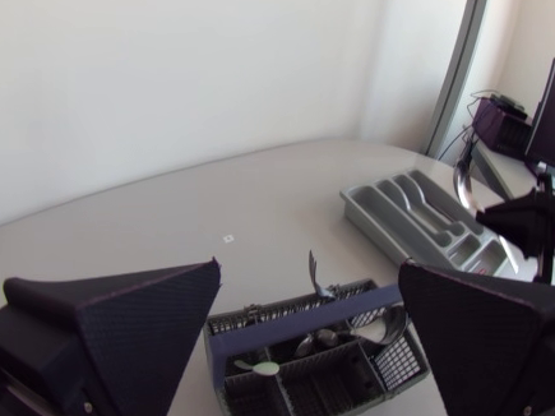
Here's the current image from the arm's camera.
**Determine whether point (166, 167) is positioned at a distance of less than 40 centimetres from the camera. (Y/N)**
N

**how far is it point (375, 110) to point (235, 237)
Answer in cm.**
around 75.2 centimetres

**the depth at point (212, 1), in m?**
around 0.499 metres

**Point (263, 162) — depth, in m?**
around 0.768 metres

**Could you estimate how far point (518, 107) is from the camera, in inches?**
around 37.1 inches

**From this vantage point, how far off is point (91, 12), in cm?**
around 37.6 centimetres

